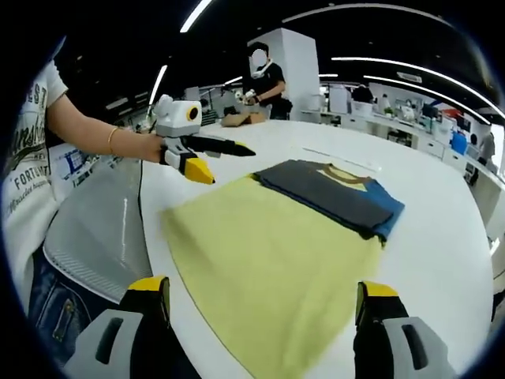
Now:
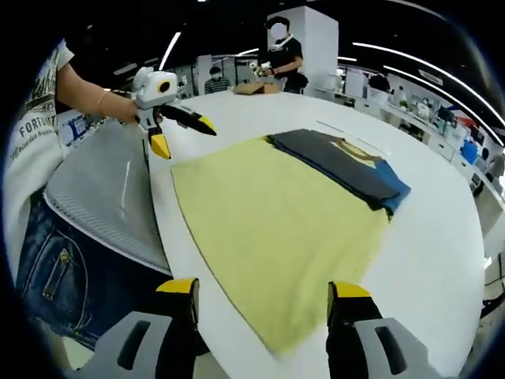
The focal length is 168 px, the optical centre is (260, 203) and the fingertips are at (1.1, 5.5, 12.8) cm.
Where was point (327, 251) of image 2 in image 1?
[318, 291]
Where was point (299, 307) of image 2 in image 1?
[292, 349]
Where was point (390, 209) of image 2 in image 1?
[383, 235]
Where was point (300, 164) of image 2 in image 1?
[287, 200]
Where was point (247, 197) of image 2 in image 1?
[235, 243]
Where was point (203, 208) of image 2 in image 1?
[194, 258]
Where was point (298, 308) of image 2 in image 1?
[291, 350]
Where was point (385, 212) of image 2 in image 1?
[378, 239]
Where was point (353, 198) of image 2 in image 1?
[342, 230]
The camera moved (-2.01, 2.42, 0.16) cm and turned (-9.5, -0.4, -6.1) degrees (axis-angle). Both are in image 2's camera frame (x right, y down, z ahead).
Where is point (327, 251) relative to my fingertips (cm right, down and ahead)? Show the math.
Same point in image 1: (318, 291)
Lens distortion: large, but it has little effect on this depth
Without the rotation = (318, 291) rotated by (9.5, 0.4, 6.1) degrees = (308, 263)
Parallax in x = 308 - 327 = -19 px
Pixels from centre = 308 - 260 = 48 px
Depth = (focal length * move right - pixels from centre * move ahead) / parallax = (168 * (-2.01) - 48 * 0.16) / (-19) = (-337.68 - 7.68) / (-19) = -345.36 / (-19) = 18.2 cm
Right of the camera ~ 7.9 cm
Down from the camera ~ 5.7 cm
Offset = (right, down, depth) - fingertips = (7.9, 5.7, 18.2) - (1.1, 5.5, 12.8) = (6.8, 0.2, 5.4) cm
If I closed now, would that point be between the fingertips? no
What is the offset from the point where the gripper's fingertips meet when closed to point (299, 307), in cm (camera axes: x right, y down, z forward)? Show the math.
Same point in image 1: (292, 349)
Lens distortion: too large to triangulate
Depth ~ 13.4 cm
Right of the camera ~ 3.7 cm
Down from the camera ~ 9.9 cm
Offset = (right, down, depth) - fingertips = (3.7, 9.9, 13.4) - (1.1, 5.5, 12.8) = (2.6, 4.4, 0.6) cm
If I closed now, would that point be between the fingertips? no
